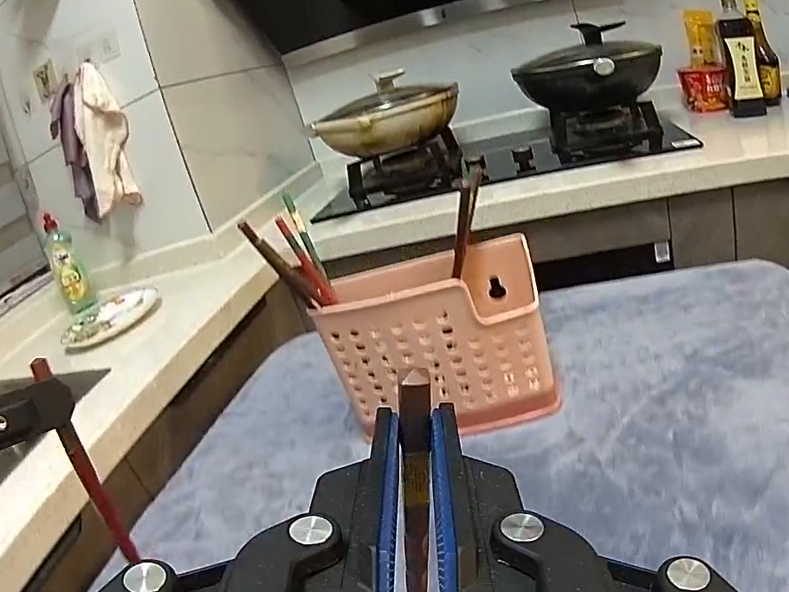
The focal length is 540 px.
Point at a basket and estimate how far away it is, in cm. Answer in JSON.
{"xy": [401, 317], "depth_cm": 42.4}
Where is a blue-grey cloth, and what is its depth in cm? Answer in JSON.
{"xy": [723, 427], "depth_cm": 36.2}
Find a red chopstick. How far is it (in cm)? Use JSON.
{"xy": [324, 290], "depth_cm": 46.5}
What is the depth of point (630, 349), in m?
0.49
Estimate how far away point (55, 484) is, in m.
0.43
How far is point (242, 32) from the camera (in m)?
1.18
